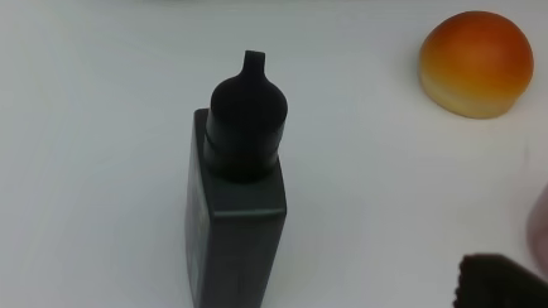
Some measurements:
Is the bottle seen at (238,198) positioned to the left or right of the gripper in this frame? Tell me briefly.

Right, as far as I can tell.

What's the forward offset of the bottle seen at (238,198) from the fingertips along the tool axis? I need it in inches. Tell me briefly.

Approx. 6.1 in.

